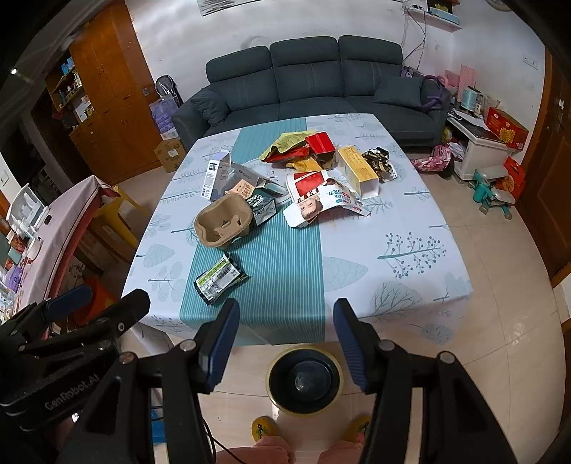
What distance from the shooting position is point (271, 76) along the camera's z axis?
1.457 meters

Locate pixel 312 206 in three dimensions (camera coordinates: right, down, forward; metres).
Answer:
(0.041, -0.063, 0.342)

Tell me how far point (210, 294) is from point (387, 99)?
1.695 meters

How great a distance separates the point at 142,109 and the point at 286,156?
6.944 ft

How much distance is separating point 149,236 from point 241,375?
0.711m

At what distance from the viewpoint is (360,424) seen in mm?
581

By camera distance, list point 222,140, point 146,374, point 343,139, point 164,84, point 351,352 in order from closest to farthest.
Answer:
point 146,374, point 351,352, point 343,139, point 222,140, point 164,84

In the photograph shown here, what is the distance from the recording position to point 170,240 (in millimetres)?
418

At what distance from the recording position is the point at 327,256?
0.335 m

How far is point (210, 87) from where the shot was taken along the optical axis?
1496mm

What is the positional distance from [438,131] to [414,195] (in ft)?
4.613

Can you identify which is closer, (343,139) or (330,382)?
(343,139)

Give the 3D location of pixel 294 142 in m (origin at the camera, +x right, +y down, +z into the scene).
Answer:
(0.020, -0.248, 0.482)

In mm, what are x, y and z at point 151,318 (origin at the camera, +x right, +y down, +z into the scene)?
(-247, 132, 328)

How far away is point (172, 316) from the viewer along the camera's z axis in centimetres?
31.7

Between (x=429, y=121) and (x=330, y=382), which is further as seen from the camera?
(x=429, y=121)

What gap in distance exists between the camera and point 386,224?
1.148 ft

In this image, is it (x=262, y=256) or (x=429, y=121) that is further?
(x=429, y=121)

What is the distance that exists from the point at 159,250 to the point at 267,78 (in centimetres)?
178.1

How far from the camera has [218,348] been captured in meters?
0.081

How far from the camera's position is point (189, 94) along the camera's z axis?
1713 millimetres

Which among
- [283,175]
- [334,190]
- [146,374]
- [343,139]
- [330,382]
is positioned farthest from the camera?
[330,382]

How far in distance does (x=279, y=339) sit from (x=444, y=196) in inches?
56.86
